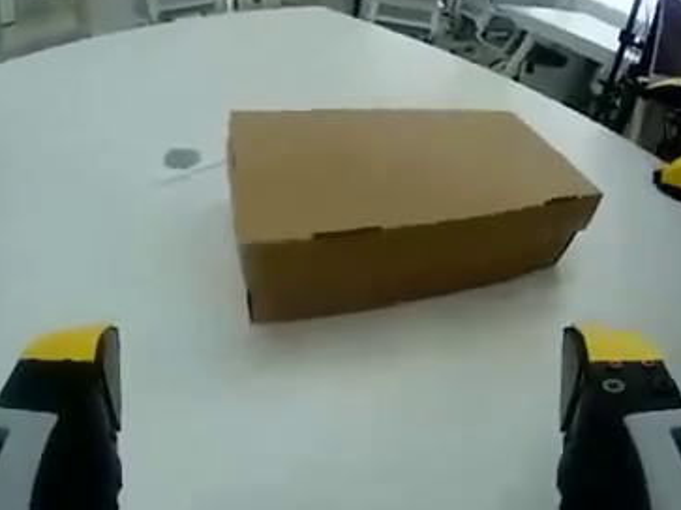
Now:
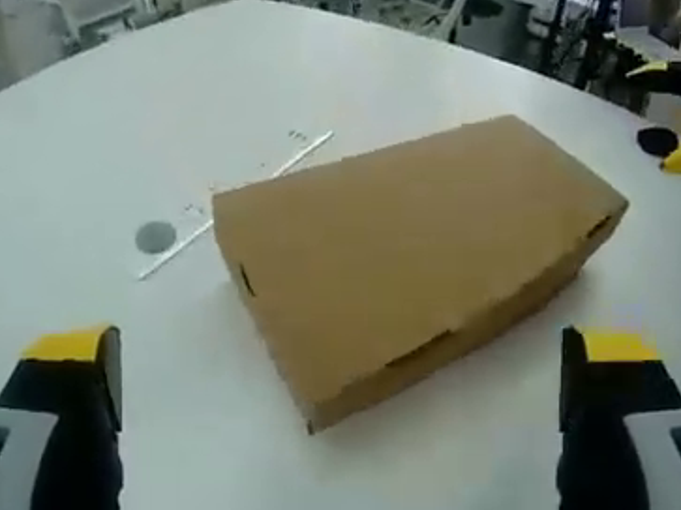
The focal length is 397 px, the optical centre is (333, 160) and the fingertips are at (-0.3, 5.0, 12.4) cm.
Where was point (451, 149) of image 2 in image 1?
[441, 121]
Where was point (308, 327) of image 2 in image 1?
[269, 199]
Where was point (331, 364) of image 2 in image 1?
[276, 225]
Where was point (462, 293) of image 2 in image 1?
[408, 208]
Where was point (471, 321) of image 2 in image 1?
[406, 228]
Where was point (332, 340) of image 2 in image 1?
[284, 210]
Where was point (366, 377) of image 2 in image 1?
[298, 243]
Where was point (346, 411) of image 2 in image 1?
[303, 310]
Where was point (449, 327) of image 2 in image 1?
[381, 225]
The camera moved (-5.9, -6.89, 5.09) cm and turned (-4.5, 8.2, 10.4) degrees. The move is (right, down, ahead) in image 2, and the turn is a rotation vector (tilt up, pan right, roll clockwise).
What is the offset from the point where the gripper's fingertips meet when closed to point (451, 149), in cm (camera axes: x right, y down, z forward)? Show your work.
Same point in image 1: (441, 121)
Lens distortion: small
Without the rotation = (441, 121) rotated by (4.5, -8.2, -10.4) degrees = (372, 77)
Shift in x = 372 - 451 = -79 px
Pixels from centre = 372 - 333 = 39 px
Depth = (focal length * move right - pixels from centre * move ahead) / shift = (397 * (-5.9) - 39 * 5.09) / (-79) = (-2342.3 - 198.51) / (-79) = -2540.81 / (-79) = 32.2 cm
Right of the camera ≈ 9.8 cm
Down from the camera ≈ -1.0 cm
From the fingertips = (right, down, depth) - fingertips = (9.8, -1.0, 32.2) - (-0.3, 5.0, 12.4) = (10.1, -6.0, 19.8) cm
Between the fingers? no
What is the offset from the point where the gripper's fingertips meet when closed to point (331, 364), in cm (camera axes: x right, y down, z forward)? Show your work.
Same point in image 1: (276, 225)
Lens distortion: too large to triangulate
Depth ≈ 17.1 cm
Right of the camera ≈ -0.1 cm
Down from the camera ≈ 9.7 cm
From the fingertips = (right, down, depth) - fingertips = (-0.1, 9.7, 17.1) - (-0.3, 5.0, 12.4) = (0.2, 4.7, 4.7) cm
Between the fingers? no
